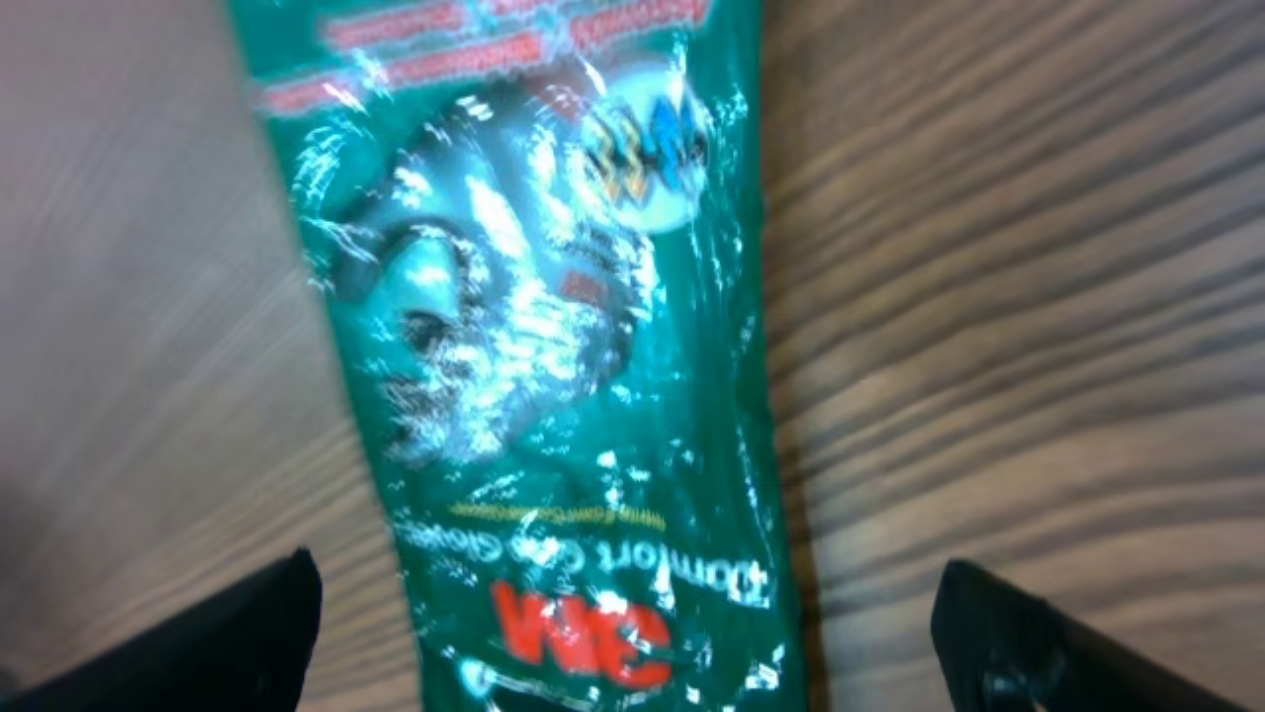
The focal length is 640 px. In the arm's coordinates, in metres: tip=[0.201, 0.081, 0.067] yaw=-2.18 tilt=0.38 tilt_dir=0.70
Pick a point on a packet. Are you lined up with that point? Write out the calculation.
Packet: at (516, 137)
Spot straight below the gripper: (723, 423)
Error right in the image ~ -0.049 m
Error up in the image ~ 0.063 m
Image right, in the arm's axes = (cos(yaw), sin(yaw)) = (cos(-2.18), sin(-2.18)) = (-0.572, -0.820)
Image up, in the arm's axes = (-sin(yaw), cos(yaw)) = (0.820, -0.572)
Move = error right * image right + error up * image up = -0.049 * (-0.572, -0.820) + 0.063 * (0.820, -0.572) = (0.080, 0.004) m
Target = tip + move = (0.201, 0.081) + (0.080, 0.004) = (0.281, 0.085) m
Length of the move = sqrt(0.080**2 + 0.004**2) = 0.080 m
Lined up (within 0.02 m)? 0.080 >= 0.02, so no
